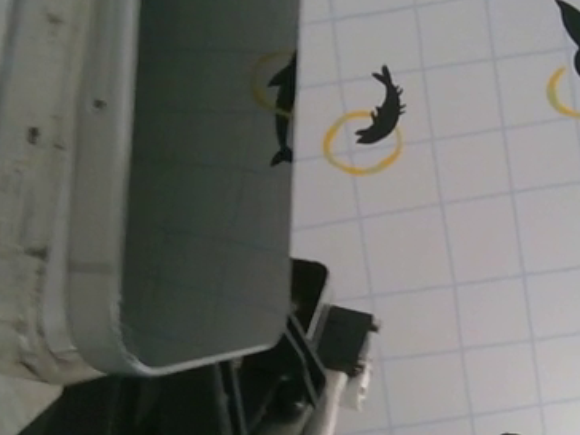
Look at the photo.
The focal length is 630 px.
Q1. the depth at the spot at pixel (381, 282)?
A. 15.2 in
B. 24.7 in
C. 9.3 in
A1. B. 24.7 in

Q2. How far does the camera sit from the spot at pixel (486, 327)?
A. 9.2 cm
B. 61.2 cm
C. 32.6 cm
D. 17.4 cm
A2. B. 61.2 cm

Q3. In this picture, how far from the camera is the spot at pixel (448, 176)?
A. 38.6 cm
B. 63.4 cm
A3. B. 63.4 cm

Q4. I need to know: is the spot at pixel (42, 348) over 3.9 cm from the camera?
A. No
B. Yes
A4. B. Yes

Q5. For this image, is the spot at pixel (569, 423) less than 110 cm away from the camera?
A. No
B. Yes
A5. B. Yes

